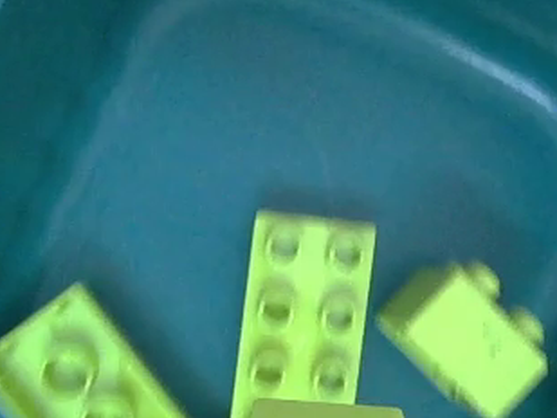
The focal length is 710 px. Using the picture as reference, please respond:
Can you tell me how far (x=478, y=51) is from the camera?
192 millimetres

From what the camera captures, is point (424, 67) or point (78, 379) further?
point (424, 67)

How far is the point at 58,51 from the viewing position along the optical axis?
157mm

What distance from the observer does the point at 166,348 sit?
186 millimetres

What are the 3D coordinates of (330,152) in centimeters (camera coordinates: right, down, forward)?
(1.4, -1.5, 19.2)

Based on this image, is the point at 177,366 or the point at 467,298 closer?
the point at 467,298

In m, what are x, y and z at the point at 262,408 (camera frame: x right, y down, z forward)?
(-0.002, 0.025, 0.088)

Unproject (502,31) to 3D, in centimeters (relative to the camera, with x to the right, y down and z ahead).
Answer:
(5.7, -4.5, 18.3)

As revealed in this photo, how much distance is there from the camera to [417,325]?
16.1 cm

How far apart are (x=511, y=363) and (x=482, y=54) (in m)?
0.083

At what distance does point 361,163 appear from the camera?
0.193 m

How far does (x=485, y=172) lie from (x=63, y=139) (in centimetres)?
11.2

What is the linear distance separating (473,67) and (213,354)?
0.104 m

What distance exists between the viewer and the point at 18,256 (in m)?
0.179

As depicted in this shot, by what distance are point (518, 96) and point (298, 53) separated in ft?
0.199

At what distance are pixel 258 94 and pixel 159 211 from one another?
1.60 inches

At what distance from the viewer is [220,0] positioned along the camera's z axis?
0.190 metres

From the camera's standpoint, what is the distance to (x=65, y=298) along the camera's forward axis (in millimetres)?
170

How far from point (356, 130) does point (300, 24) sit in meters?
0.032

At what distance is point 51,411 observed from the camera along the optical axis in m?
0.171

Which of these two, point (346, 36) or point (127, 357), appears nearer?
point (127, 357)
